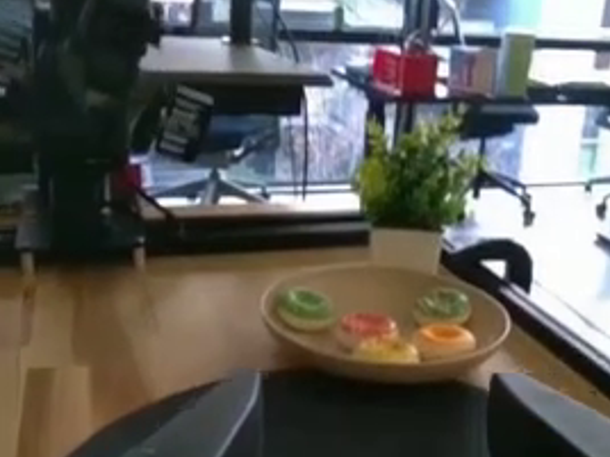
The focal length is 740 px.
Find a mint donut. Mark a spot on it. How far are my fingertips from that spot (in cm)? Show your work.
Where the fingertips would meet: pixel (391, 401), depth ≈ 10.9 cm
Mint donut: pixel (301, 305), depth ≈ 60.1 cm
Forward = object depth - fingertip depth = 60.1 - 10.9 = 49.2 cm
Right of the fingertips ≈ -2.5 cm
Down from the fingertips ≈ 0.6 cm
Total distance = sqrt(forward^2 + right^2 + down^2) = sqrt(49.2^2 + (-2.5)^2 + 0.6^2) = 49.3 cm
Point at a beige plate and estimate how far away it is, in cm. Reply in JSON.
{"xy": [367, 287], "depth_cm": 65.6}
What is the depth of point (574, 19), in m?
3.725
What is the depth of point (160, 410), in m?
0.496
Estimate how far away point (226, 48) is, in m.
1.397
